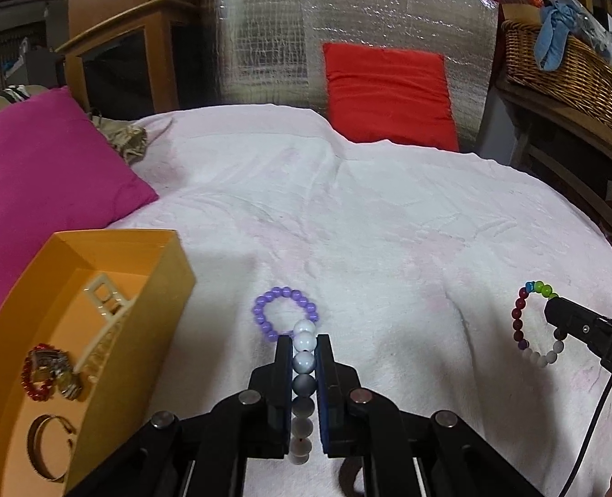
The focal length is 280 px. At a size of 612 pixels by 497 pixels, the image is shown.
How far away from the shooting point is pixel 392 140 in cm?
68.9

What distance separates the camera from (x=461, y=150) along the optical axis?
0.94 metres

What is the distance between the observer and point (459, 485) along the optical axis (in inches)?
1.46

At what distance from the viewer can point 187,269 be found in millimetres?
233

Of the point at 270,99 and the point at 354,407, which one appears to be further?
the point at 270,99

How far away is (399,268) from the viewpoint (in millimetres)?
271

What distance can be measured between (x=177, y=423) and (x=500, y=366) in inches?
9.48

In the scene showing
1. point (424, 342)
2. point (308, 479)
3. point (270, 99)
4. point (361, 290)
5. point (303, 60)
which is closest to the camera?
point (308, 479)

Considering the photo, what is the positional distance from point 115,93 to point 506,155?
1513 mm

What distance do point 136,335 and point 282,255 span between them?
165 millimetres

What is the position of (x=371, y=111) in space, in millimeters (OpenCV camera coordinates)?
(183, -383, 697)

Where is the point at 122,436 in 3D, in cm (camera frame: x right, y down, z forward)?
(-12.4, 12.4, 12.5)

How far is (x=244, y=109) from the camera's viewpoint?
0.58m

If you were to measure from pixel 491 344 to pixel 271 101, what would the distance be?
0.98 m

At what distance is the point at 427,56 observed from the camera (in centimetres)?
70.4

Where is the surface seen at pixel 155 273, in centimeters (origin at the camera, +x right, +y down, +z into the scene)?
(-11.1, 1.6, 18.4)

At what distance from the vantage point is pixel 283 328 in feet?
0.72

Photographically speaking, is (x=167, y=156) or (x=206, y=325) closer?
(x=206, y=325)

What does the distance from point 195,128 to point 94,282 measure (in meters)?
0.43

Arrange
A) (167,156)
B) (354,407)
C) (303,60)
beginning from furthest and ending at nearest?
(303,60)
(167,156)
(354,407)

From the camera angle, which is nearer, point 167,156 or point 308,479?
point 308,479

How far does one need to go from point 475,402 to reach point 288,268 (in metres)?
0.21

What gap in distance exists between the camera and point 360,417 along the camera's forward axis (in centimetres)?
7.0
